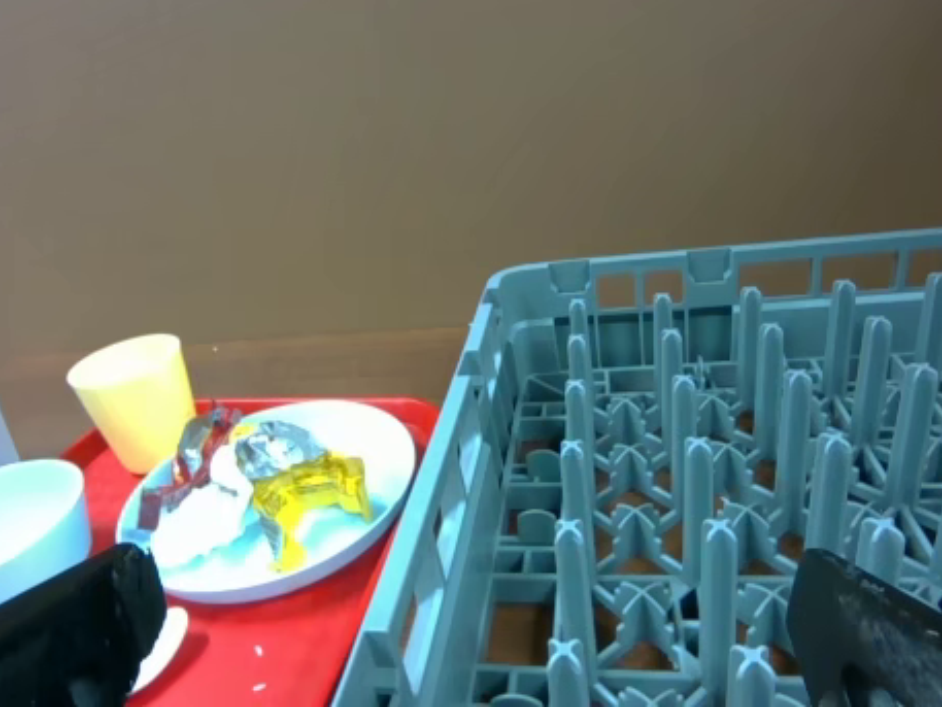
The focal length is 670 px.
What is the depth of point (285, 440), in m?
0.40
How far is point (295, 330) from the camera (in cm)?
69.2
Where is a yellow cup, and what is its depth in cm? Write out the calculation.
Location: (130, 384)
Endpoints: (98, 425), (184, 370)
Size in the image = sqrt((184 - 98)^2 + (425 - 370)^2) = 102 px
True size ≈ 6.6 cm
Depth = focal length * true size / size in the image = 670 * 6.6 / 102 = 43.4 cm
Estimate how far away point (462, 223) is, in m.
0.62
